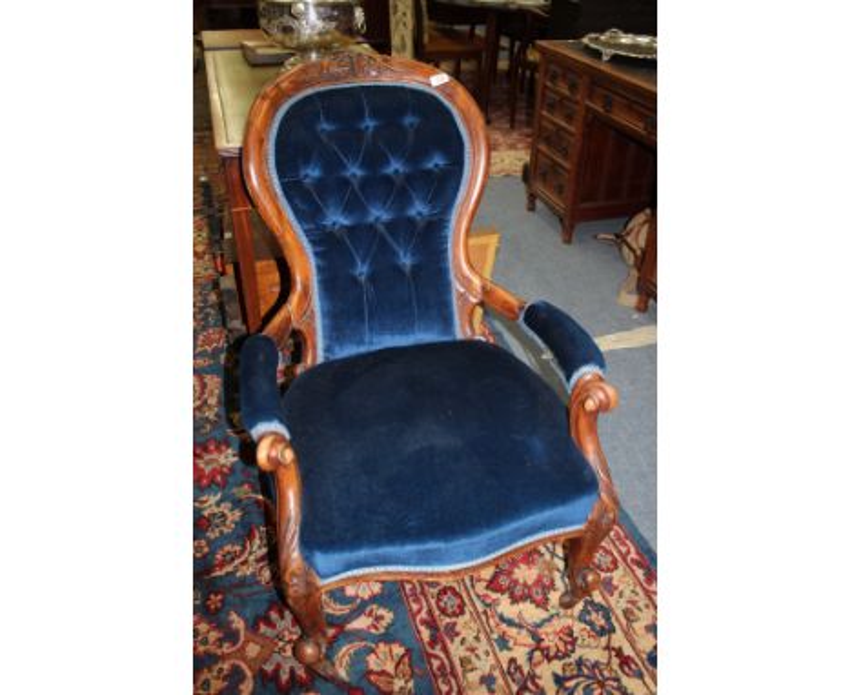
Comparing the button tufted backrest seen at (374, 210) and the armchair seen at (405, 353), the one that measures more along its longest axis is the armchair.
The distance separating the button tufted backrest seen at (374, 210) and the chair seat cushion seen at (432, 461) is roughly 56 cm.
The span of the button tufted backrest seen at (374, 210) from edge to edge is 34 cm.
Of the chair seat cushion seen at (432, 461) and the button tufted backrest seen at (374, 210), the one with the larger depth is the button tufted backrest.
